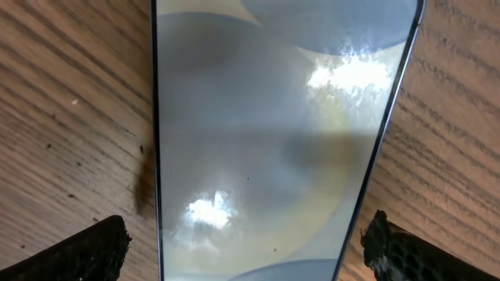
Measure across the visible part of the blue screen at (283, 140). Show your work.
Actual size ≈ 8.3 cm
Edges: (156, 140), (380, 140)
Size in pixels = 380 − 156 = 224 px
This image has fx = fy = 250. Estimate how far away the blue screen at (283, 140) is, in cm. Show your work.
Distance = focal length × actual size / size in pixels = 250 × 8.3 / 224 = 9.3 cm
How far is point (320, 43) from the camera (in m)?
0.08
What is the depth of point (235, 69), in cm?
8.4
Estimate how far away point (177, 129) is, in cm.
9.1
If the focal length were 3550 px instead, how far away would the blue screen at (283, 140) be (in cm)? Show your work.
Distance = focal length × actual size / size in pixels = 3550 × 8.3 / 224 = 131.5 cm
